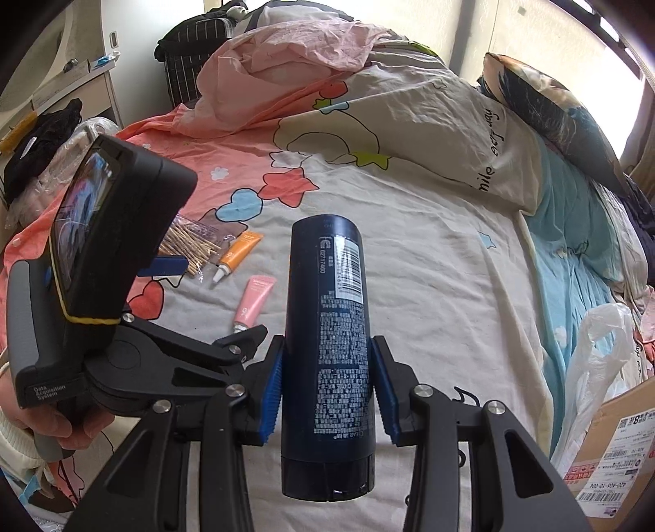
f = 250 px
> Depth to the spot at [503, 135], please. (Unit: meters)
0.30 m
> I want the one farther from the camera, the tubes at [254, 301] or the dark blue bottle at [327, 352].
the tubes
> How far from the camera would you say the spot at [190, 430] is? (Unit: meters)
0.06 m
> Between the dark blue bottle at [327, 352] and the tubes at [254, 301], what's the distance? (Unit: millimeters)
135 mm
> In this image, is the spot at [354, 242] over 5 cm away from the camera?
yep
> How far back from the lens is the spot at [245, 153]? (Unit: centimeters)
36 cm
